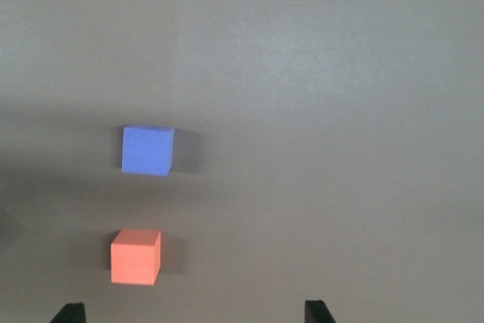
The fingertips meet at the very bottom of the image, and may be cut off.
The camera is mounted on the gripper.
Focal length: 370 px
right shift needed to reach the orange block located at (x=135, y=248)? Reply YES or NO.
NO

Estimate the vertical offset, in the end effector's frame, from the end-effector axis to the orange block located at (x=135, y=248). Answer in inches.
3.5 in down

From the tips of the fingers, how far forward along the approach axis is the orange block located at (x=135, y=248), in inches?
14.1 in

